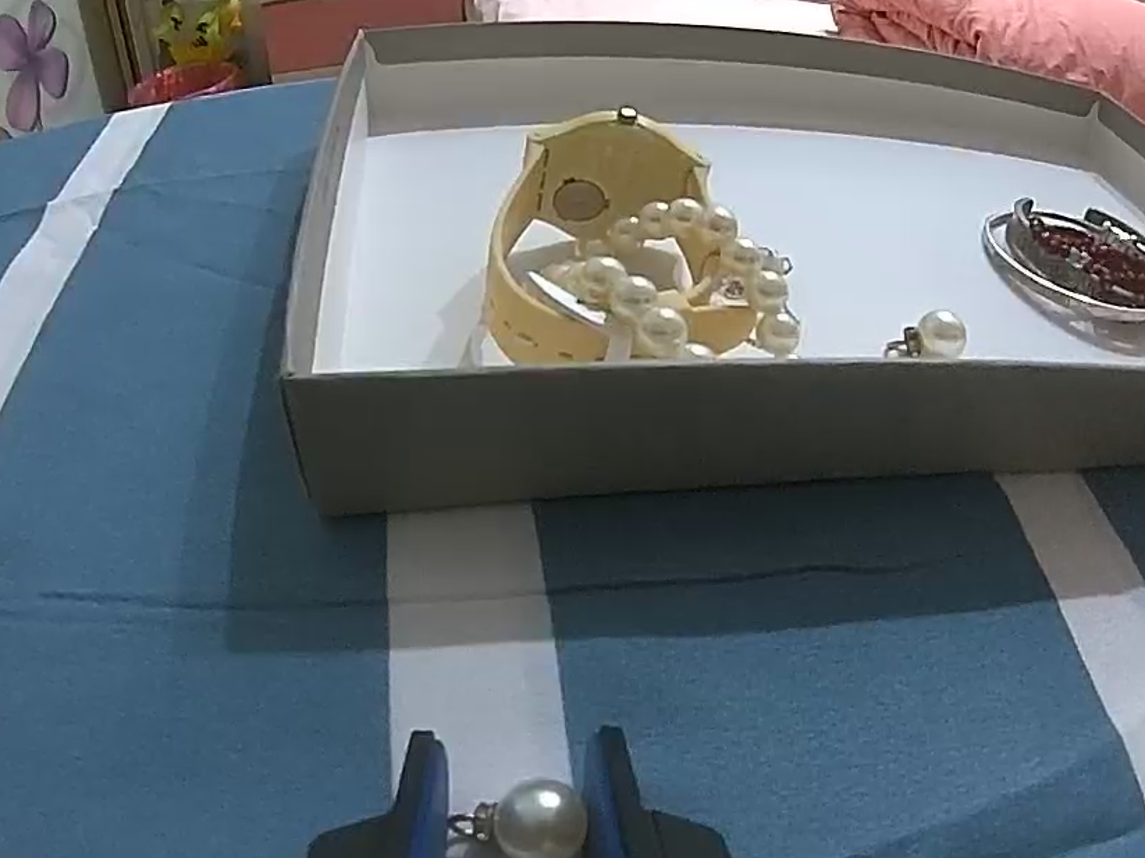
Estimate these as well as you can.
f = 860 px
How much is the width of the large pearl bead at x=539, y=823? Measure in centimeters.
I'd put it at 1.3 cm.
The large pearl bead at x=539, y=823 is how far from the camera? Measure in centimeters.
About 11.4 cm from the camera.
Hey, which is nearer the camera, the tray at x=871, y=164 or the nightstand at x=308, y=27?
The tray, I think.
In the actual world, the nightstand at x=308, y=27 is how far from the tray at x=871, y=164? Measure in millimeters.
That's roughly 1689 mm.
